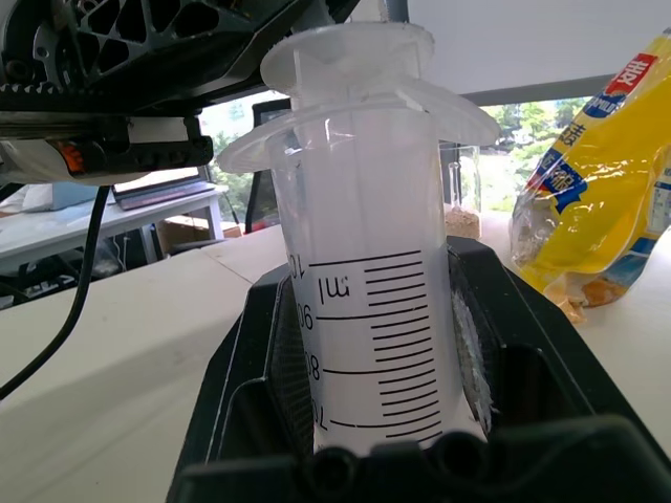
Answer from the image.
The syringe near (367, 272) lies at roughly 77 mm from the camera.
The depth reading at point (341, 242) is 77 mm.
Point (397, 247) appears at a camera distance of 77 mm.
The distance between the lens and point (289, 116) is 78 mm.
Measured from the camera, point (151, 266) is 572 mm away.
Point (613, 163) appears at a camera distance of 286 mm.
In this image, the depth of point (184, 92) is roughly 93 mm.
